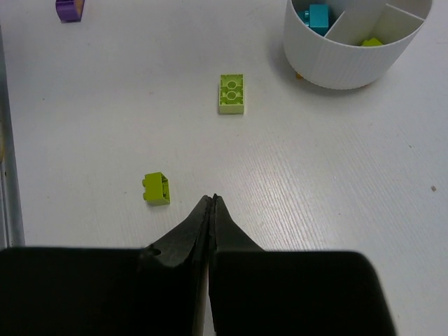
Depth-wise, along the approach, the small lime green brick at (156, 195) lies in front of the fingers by 0.092 m.
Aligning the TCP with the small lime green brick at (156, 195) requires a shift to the left.
